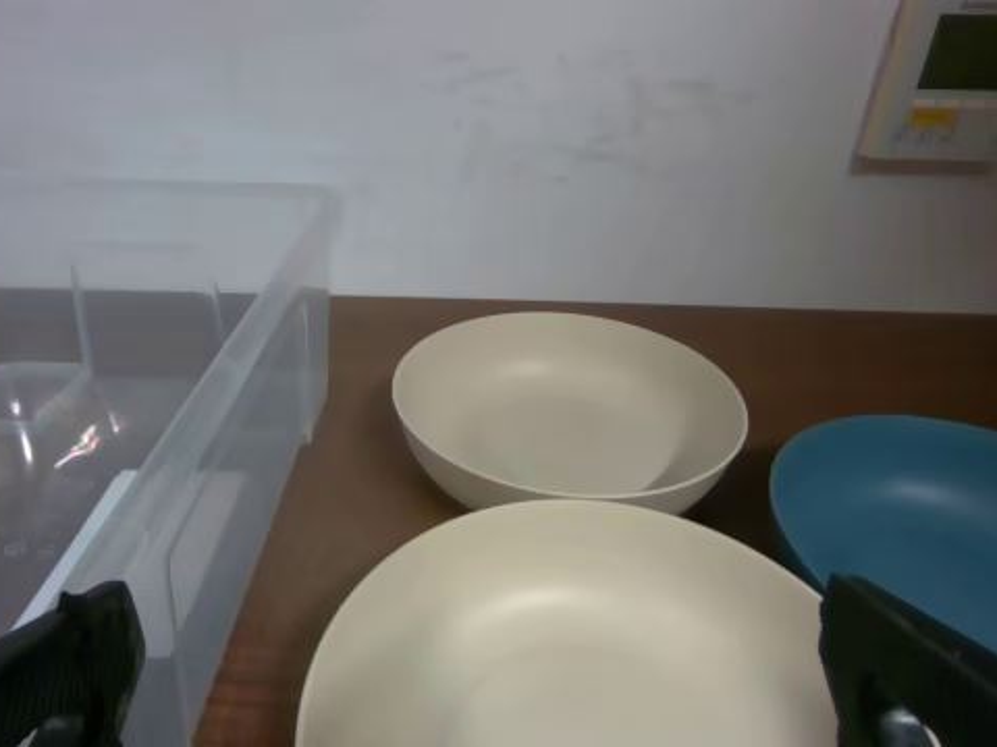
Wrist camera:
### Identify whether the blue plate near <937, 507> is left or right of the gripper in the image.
Right, as far as I can tell.

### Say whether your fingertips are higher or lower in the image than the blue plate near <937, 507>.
The fingertips are lower in the image.

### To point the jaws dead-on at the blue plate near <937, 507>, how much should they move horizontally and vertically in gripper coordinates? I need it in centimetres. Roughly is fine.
It's 26cm right and 15cm down.

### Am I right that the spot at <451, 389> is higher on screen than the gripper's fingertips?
Yes.

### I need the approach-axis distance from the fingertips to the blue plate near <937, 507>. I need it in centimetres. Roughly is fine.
About 24cm along the axis.

